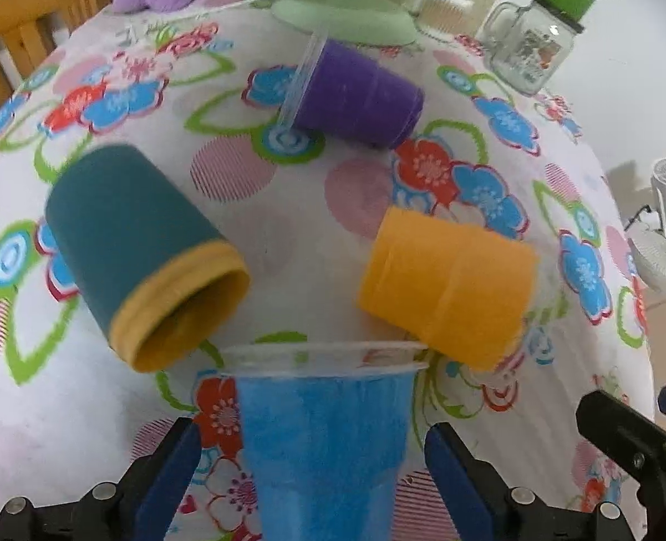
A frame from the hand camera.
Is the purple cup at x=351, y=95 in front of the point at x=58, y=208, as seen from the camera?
Nope.
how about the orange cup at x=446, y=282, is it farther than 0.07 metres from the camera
Yep.
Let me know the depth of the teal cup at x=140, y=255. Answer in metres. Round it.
0.11 metres.
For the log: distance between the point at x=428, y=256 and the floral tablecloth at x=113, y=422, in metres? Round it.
0.17 metres.
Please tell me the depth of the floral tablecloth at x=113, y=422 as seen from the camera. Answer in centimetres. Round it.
13 centimetres.
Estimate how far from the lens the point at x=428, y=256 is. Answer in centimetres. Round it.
14 centimetres.
